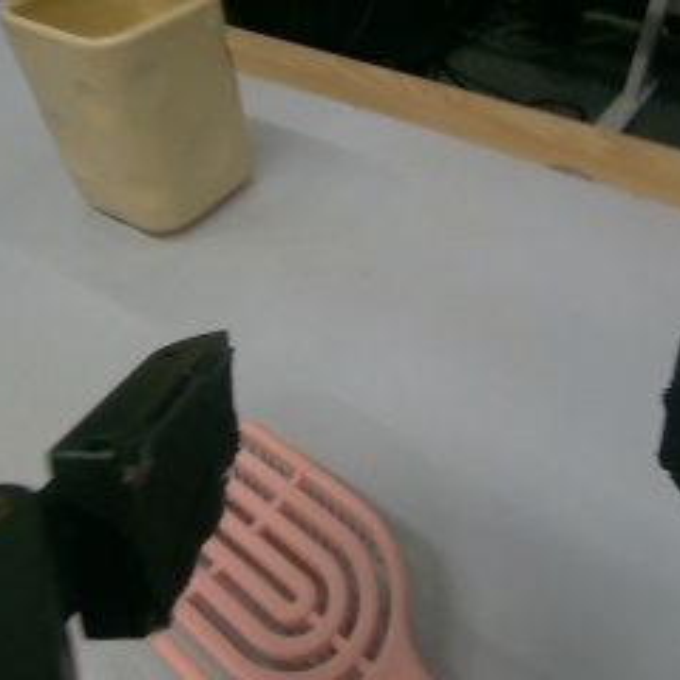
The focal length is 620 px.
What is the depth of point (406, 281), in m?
0.321
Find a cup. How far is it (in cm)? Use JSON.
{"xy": [126, 63], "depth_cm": 26.8}
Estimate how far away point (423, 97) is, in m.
0.485
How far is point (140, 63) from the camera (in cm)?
27.2
